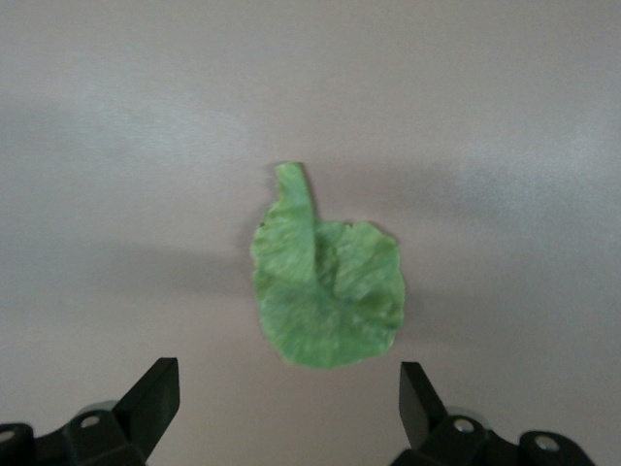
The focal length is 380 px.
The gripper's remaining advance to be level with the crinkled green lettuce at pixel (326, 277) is 10.1 cm.
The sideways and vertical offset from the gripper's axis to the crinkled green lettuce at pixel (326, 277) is 1.9 cm right and 2.6 cm up.
